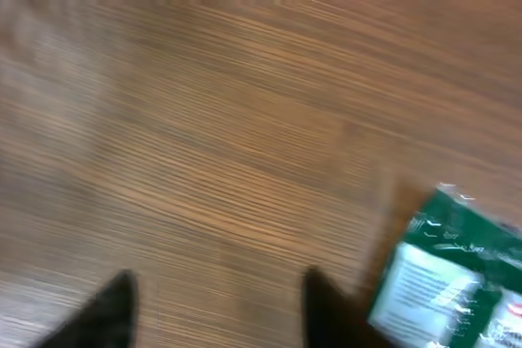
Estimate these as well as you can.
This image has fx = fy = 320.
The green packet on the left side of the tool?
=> No
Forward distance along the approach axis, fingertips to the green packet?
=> Approx. 84mm
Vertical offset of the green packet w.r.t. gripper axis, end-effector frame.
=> 98mm down
